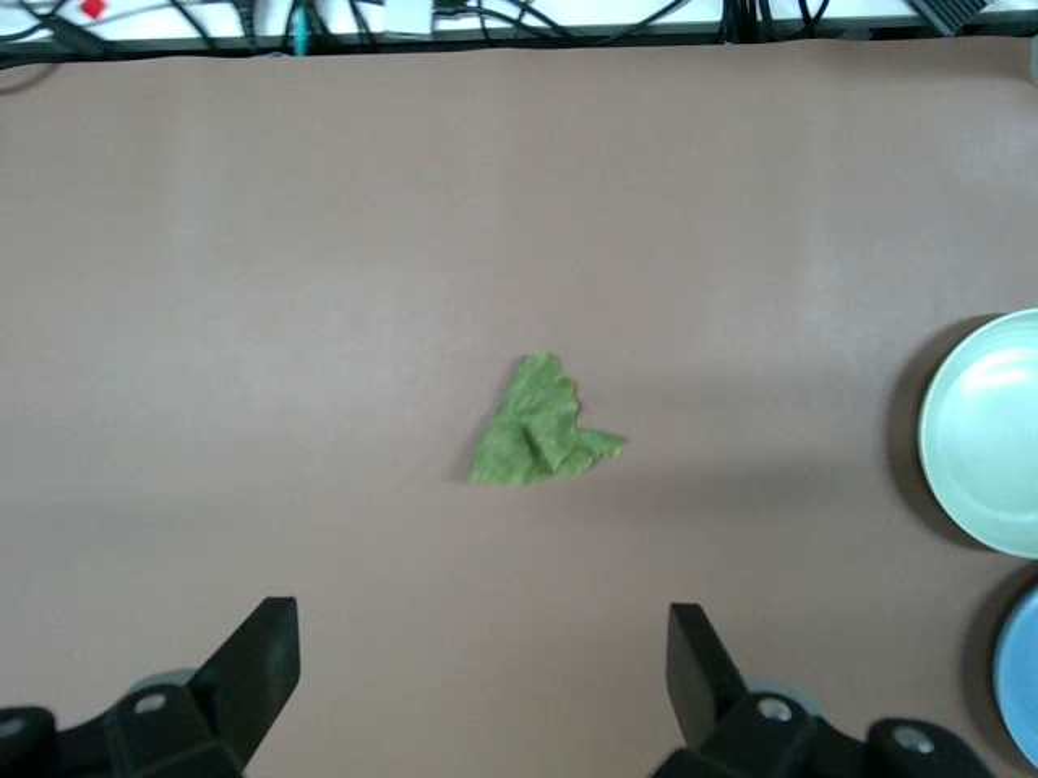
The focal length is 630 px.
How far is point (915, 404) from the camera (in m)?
0.512
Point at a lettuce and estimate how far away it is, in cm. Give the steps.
Position in the image: (539, 425)
Opposite edges: (479, 482), (578, 399)
Span in pixels = sqrt((578 - 479)^2 + (482 - 399)^2) = 129 px
True span ≈ 10.3 cm
Depth = focal length * true span / span in pixels = 630 * 10.3 / 129 = 50.3 cm
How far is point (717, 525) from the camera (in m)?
0.512
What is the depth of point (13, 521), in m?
0.508
